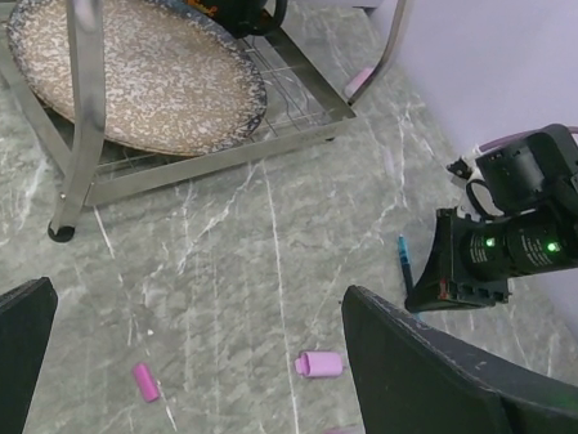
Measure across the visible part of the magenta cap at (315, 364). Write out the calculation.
Real size ≈ 4.5 cm
Edge pixels: (295, 364), (341, 364)
Size in the image = 341 - 295 = 46 px
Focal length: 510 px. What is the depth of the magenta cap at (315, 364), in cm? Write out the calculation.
Distance from the camera = focal length × real size / size in the image = 510 × 4.5 / 46 = 49.9 cm
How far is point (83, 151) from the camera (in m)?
0.355
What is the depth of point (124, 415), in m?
0.403
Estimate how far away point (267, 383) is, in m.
0.469
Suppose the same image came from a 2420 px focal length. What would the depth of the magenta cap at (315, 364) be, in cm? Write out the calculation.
Distance from the camera = focal length × real size / size in the image = 2420 × 4.5 / 46 = 236.7 cm
